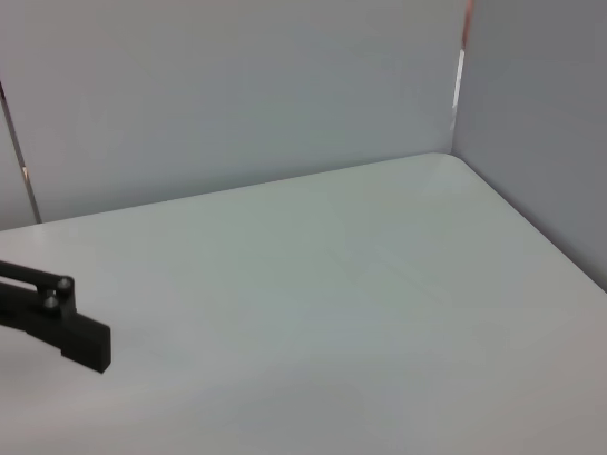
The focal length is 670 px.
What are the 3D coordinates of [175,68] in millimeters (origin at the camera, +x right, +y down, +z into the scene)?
(-105, -131, 557)

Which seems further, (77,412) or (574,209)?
(574,209)

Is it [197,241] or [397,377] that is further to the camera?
[197,241]

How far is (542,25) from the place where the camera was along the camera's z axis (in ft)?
1.728

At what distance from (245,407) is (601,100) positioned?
0.328m

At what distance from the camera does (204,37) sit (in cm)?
54.8

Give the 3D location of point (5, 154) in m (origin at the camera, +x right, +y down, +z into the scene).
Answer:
(-0.242, -0.060, 0.557)

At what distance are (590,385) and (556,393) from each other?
0.082ft

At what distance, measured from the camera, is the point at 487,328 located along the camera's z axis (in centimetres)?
47.7

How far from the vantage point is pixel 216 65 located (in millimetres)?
565

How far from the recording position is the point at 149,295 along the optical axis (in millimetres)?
506

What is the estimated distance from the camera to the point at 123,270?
1.736ft

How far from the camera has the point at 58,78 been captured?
534mm

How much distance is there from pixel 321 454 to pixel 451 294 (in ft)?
0.564

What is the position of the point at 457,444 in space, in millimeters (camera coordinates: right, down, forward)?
(90, 128, 399)

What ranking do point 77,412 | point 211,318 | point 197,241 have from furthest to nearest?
point 197,241
point 211,318
point 77,412

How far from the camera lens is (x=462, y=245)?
557 millimetres

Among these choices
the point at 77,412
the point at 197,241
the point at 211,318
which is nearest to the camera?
the point at 77,412

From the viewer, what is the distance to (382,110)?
640 mm

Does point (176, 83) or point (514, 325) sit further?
point (176, 83)

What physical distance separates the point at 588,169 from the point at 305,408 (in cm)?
28.1

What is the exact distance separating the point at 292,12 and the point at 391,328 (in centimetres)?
27.2

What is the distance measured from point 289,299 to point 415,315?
0.094 metres
